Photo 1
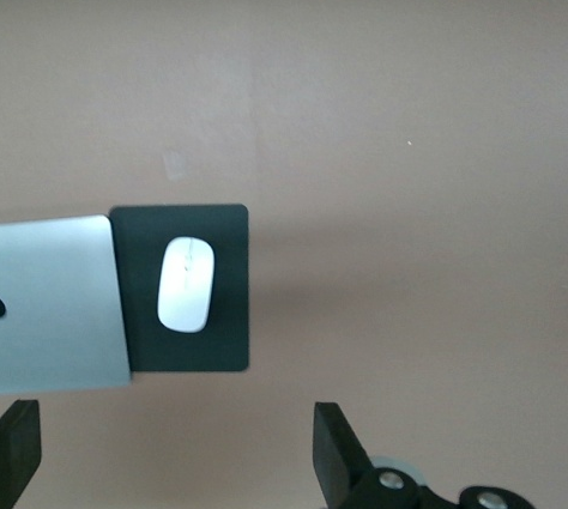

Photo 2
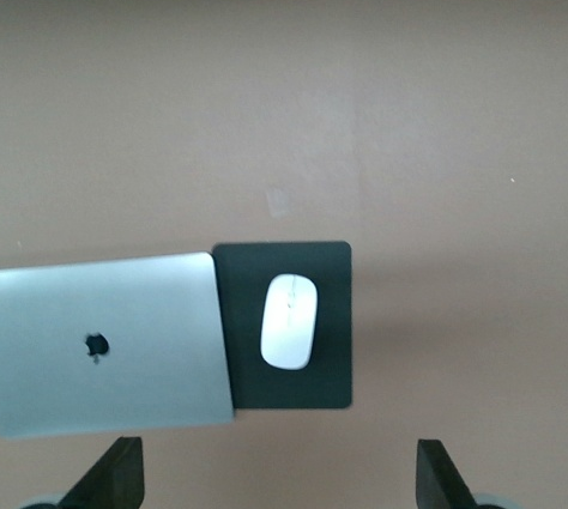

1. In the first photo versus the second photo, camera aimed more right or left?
Right
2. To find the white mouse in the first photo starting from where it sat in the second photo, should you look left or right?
Left
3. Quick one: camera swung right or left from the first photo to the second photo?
Left
